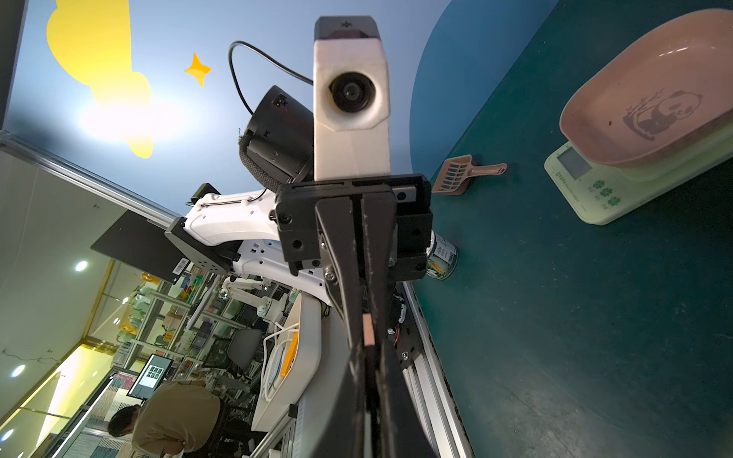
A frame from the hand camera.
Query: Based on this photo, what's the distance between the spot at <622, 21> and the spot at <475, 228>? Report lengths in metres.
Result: 0.379 metres or so.
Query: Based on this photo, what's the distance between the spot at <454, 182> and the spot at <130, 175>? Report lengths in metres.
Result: 0.855 metres or so.
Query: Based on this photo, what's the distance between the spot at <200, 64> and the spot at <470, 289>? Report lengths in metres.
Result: 0.733 metres or so.
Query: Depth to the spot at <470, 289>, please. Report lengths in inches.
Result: Depth: 16.6 inches.
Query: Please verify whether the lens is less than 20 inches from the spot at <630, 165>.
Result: Yep
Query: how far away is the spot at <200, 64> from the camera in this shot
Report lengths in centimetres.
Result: 59.9 centimetres.
